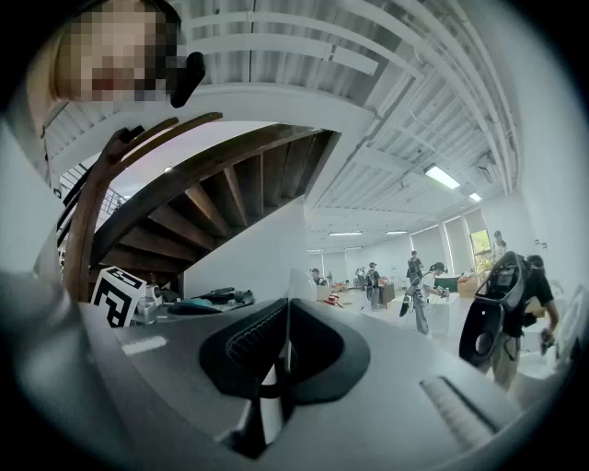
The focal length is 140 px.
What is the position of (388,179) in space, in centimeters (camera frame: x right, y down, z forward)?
(164.9, -87.5, 201.5)

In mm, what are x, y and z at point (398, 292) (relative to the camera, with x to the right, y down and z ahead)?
(3513, 2025, 3743)

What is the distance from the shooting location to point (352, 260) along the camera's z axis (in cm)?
524.3

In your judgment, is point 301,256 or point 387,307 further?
point 387,307

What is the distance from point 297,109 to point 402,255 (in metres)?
5.121

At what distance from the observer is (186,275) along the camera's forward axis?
5.199 ft

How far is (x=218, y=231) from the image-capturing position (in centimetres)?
148.9

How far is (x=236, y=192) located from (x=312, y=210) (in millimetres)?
1707

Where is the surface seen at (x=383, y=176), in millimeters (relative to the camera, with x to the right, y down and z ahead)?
(1472, -887, 1927)

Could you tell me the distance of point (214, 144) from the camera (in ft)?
2.456

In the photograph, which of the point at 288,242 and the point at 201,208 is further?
the point at 288,242

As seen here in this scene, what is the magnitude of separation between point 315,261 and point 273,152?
4824 millimetres

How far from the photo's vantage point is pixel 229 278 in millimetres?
1709

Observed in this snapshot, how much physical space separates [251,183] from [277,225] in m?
0.913

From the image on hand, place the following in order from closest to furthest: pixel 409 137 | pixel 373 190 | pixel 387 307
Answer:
pixel 409 137 → pixel 373 190 → pixel 387 307

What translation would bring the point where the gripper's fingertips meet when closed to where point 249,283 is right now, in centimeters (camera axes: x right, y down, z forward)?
(-55.6, 65.2, 164.5)

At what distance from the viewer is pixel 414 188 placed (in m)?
2.186

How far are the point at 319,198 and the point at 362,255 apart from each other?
398.5 centimetres

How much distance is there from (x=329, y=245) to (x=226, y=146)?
187.26 inches

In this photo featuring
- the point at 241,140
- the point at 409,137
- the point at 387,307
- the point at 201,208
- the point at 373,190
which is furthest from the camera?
the point at 387,307

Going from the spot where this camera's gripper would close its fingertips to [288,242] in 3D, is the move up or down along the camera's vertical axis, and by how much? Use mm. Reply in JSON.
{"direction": "down", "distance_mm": 114}

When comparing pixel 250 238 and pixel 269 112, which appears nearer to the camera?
pixel 269 112

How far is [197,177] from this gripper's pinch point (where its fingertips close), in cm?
85.6

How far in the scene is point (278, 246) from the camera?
6.488ft

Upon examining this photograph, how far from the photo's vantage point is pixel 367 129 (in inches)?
37.56

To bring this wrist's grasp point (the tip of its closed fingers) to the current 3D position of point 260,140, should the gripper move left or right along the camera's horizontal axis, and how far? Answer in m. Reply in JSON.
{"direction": "left", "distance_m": 0.199}

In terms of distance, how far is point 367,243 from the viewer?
15.726ft
